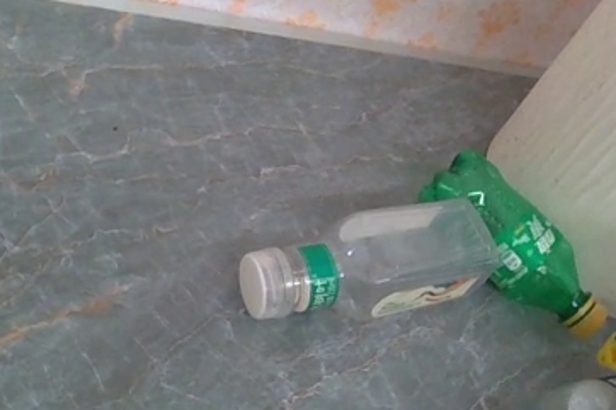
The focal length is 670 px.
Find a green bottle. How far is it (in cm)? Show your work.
Location: (536, 274)
Opposite edges: (442, 172), (597, 330)
Span in pixels = √((597 - 442)² + (330 - 172)²) = 221 px
Physical span ≈ 16.0 cm
Depth = focal length · physical span / span in pixels = 670 · 16.0 / 221 = 48.5 cm
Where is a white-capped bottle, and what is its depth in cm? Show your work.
Location: (390, 261)
Opposite edges: (243, 295), (490, 236)
Span in pixels = √((490 - 243)² + (295 - 236)²) = 254 px
Physical span ≈ 16.6 cm
Depth = focal length · physical span / span in pixels = 670 · 16.6 / 254 = 43.8 cm
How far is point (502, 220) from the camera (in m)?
0.48
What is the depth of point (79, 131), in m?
0.42
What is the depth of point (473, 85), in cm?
68.0
